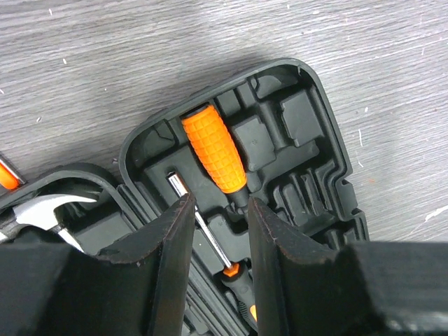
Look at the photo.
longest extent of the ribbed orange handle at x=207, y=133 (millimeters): 61
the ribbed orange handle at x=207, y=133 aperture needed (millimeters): 26
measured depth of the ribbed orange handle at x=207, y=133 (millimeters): 179
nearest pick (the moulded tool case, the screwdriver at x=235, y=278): moulded tool case
